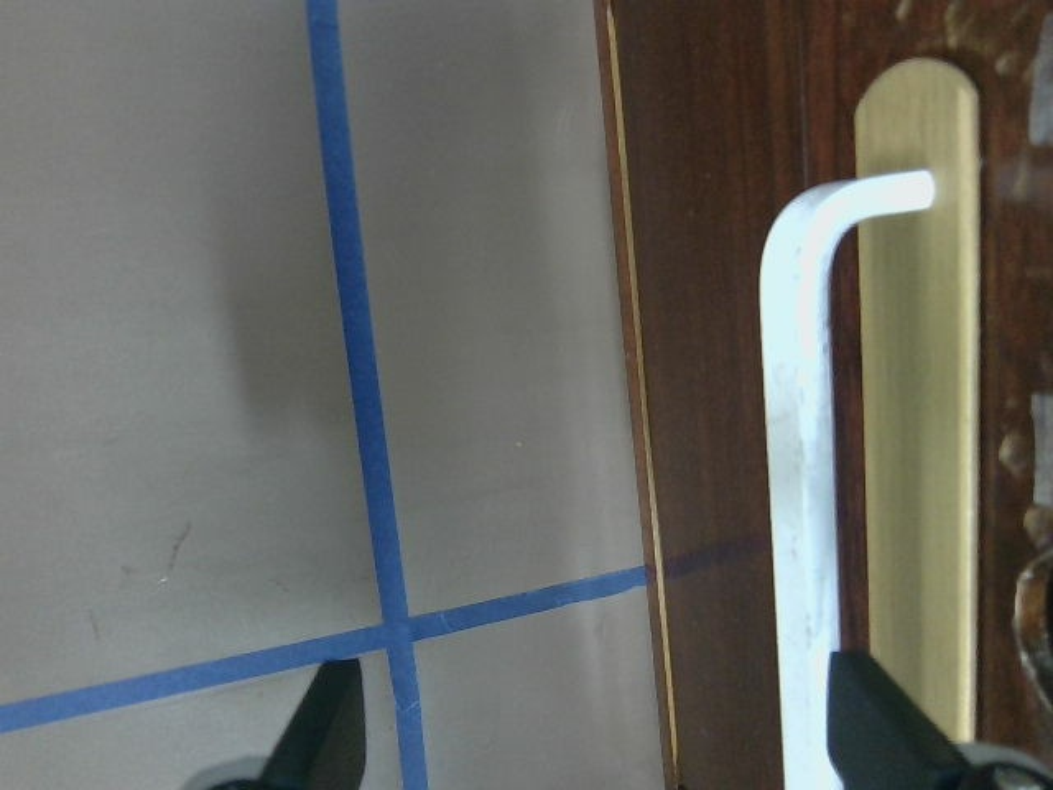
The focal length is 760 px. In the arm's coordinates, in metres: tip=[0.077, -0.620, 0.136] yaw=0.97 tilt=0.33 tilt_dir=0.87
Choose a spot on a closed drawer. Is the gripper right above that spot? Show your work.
Closed drawer: pixel (723, 412)
Going straight down, the gripper lands at: (447, 499)
Error right in the image ≈ 0.075 m
Error up in the image ≈ 0.039 m
Image right, in the arm's axes = (cos(yaw), sin(yaw)) = (cos(0.97), sin(0.97)) = (0.565, 0.825)
Image up, in the arm's axes = (-sin(yaw), cos(yaw)) = (-0.825, 0.565)
Move = error right · image right + error up · image up = 0.075 · (0.565, 0.825) + 0.039 · (-0.825, 0.565) = (0.010, 0.084) m
Target = tip + move = (0.077, -0.620) + (0.010, 0.084) = (0.087, -0.536) m
Distance to move = √(0.010² + 0.084²) = 0.085 m
Lined up (within 0.02 m)? 0.085 ≥ 0.02, so no
